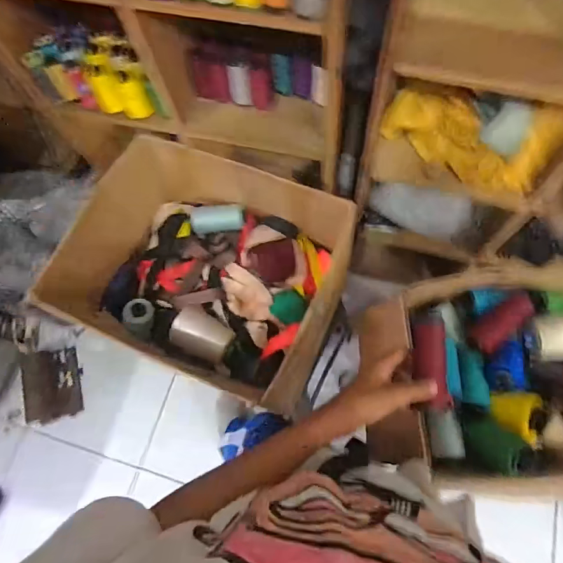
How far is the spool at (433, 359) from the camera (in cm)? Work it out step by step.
Edges: (425, 309), (433, 407)
True span ≈ 12.5 cm
Span in pixels = √((433 − 425)² + (407 − 309)²) = 98 px
Focal length ≈ 420 px
Depth = focal length × true span ÷ span in pixels = 420 × 12.5 ÷ 98 = 53.6 cm
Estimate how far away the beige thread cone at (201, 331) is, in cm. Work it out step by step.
Edges: (173, 319), (227, 350)
True span ≈ 11.7 cm
Span in pixels = √((227 − 173)² + (350 − 319)²) = 62 px
Depth = focal length × true span ÷ span in pixels = 420 × 11.7 ÷ 62 = 79.3 cm
